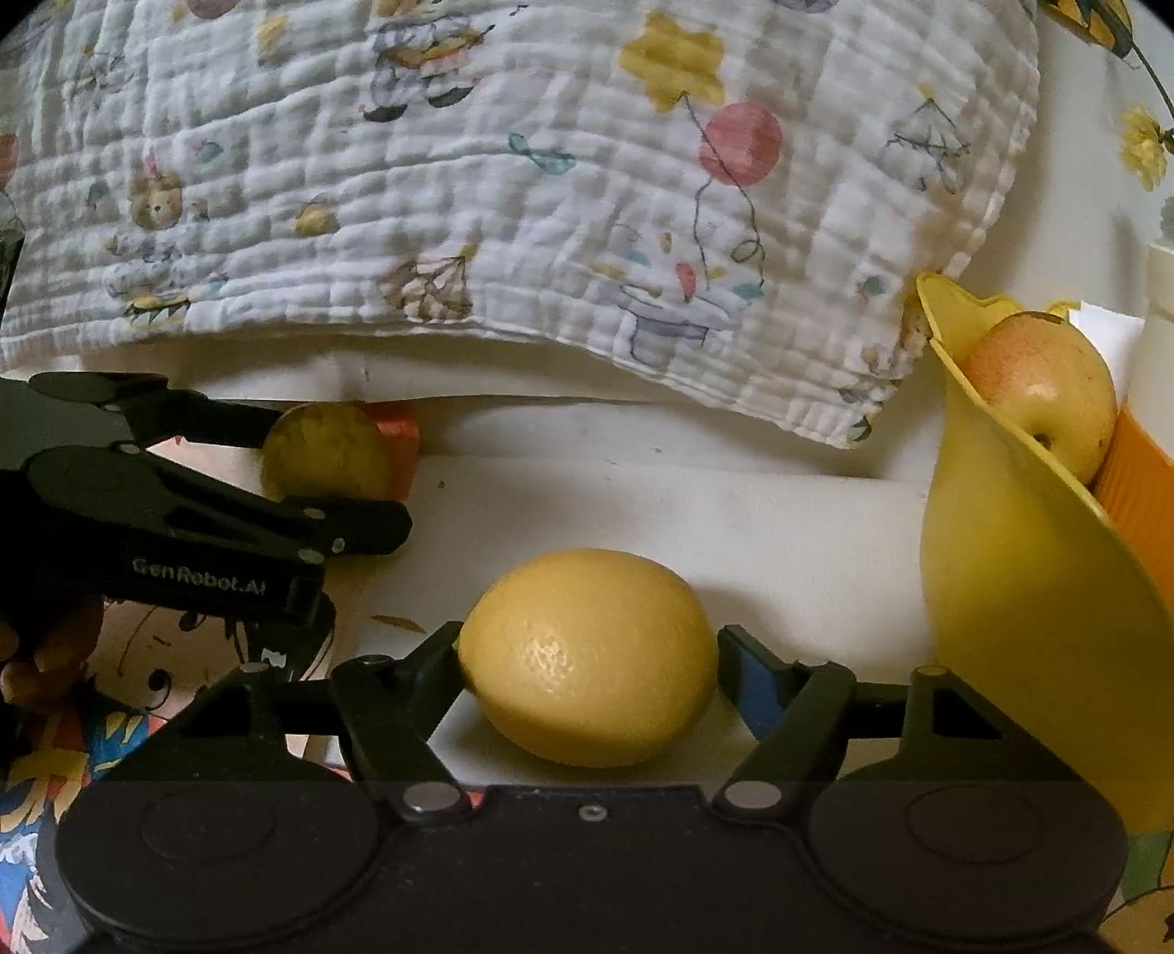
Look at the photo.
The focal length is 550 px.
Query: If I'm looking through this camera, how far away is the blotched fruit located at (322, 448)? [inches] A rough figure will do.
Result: about 7 in
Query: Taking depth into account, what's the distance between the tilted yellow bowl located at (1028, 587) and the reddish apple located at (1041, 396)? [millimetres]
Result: about 54 mm
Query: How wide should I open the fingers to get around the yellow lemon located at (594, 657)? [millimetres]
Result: about 57 mm
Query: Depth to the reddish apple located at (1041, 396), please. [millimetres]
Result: about 107 mm
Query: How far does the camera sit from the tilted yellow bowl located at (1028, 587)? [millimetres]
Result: about 92 mm
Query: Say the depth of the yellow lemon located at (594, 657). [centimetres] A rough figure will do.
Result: about 10 cm
